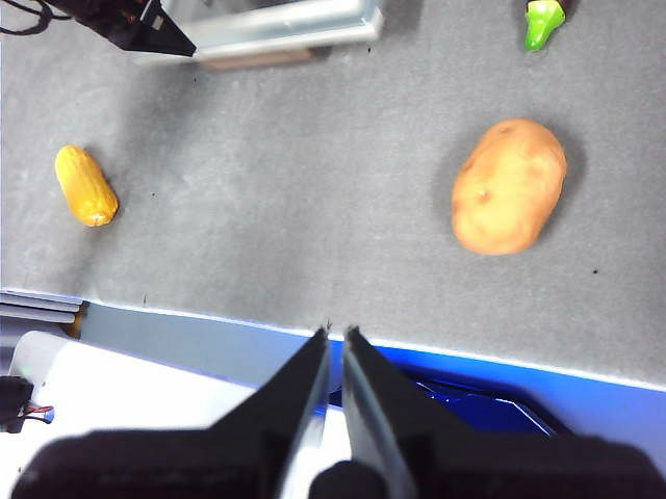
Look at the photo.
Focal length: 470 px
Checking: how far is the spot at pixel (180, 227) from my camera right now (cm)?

About 49.0 cm

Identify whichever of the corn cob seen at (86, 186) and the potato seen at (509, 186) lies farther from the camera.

The corn cob

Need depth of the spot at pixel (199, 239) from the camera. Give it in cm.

About 47.3 cm

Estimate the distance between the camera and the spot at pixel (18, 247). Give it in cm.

About 62.2 cm

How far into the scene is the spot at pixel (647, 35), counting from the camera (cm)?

About 32.1 cm

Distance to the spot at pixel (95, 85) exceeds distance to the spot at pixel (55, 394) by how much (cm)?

About 10.6 cm

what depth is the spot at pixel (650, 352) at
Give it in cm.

About 28.1 cm

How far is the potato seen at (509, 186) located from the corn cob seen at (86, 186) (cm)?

About 45.2 cm

